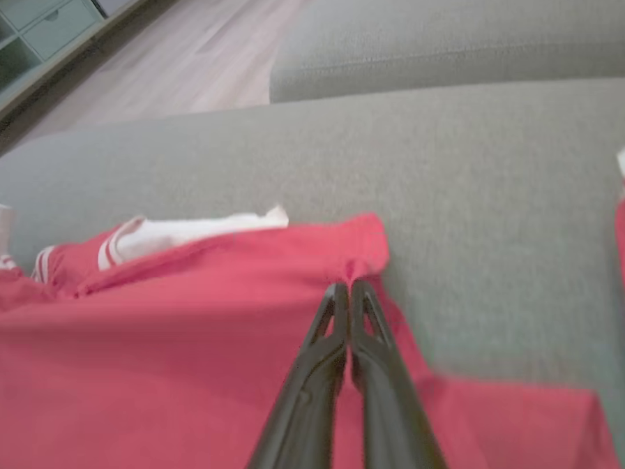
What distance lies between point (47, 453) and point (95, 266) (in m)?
0.111

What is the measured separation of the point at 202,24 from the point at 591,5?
6.759 feet

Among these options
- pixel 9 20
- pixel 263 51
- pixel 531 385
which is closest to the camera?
pixel 531 385

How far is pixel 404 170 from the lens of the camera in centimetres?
22.3

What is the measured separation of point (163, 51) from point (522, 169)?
211.4cm

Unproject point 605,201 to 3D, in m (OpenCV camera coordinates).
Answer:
(0.151, -0.018, 0.164)

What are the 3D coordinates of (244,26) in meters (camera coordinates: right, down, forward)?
(-0.315, -0.973, 1.725)

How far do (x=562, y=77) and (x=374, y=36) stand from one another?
8.71 inches

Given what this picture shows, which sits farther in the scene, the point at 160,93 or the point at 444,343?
the point at 160,93

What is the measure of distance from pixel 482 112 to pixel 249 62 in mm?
1380

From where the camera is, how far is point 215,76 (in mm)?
1461

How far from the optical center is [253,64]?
1409 mm

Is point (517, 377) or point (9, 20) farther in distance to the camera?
point (9, 20)

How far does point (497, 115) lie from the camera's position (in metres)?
0.238

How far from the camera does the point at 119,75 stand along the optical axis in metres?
1.888

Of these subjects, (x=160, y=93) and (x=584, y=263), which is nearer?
(x=584, y=263)

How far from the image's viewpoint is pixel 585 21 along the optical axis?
0.331 m

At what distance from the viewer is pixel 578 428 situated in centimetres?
10.1

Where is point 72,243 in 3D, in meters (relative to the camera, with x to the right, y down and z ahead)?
(-0.194, 0.008, 0.294)

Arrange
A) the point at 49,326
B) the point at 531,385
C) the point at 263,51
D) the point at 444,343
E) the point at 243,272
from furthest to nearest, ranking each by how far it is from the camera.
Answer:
the point at 263,51 → the point at 49,326 → the point at 243,272 → the point at 444,343 → the point at 531,385

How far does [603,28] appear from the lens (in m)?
0.322

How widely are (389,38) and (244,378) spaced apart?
16.88 inches

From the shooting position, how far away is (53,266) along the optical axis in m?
0.257
